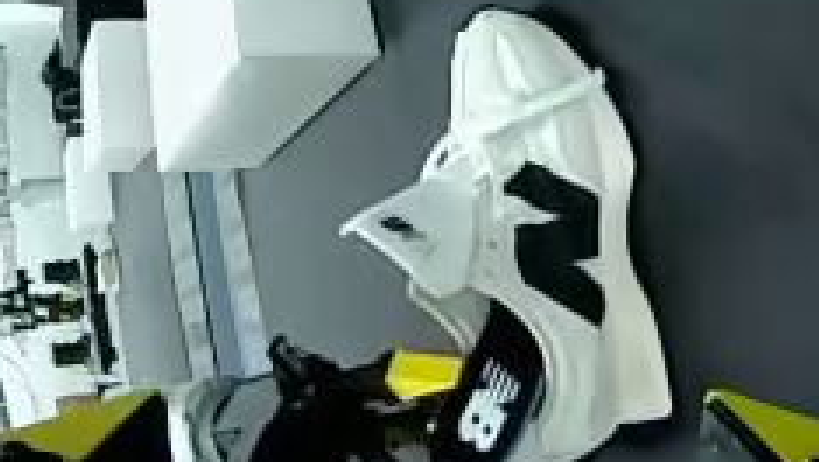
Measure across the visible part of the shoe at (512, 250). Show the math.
True size ≈ 23.1 cm
Opposite edges: (452, 94), (590, 450)
Size in the image = √((590 − 452)² + (450 − 94)²) = 382 px
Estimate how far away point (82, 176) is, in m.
2.596
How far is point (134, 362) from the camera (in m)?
2.246
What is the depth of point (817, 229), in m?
0.326
